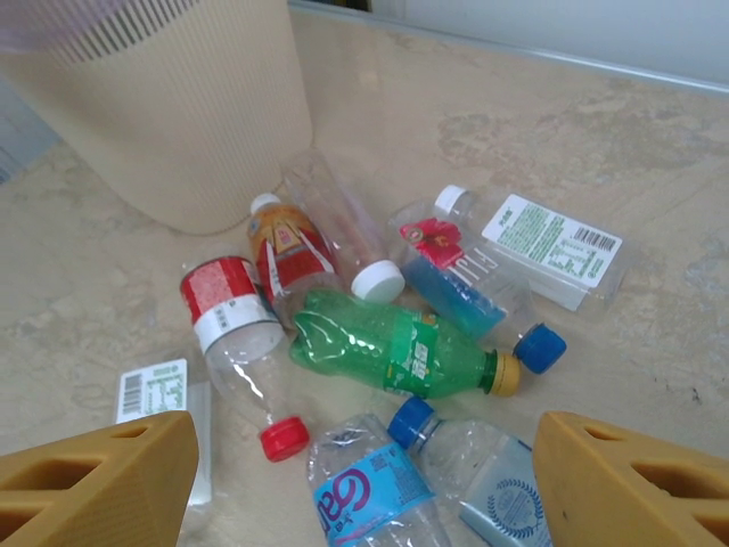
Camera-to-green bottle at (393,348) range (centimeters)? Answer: 30.1
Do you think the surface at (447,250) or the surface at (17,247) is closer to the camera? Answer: surface at (447,250)
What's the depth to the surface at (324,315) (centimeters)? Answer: 31.5
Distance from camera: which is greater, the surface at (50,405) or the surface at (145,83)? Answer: surface at (50,405)
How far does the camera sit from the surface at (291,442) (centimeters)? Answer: 29.7
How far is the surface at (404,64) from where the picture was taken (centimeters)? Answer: 57.1
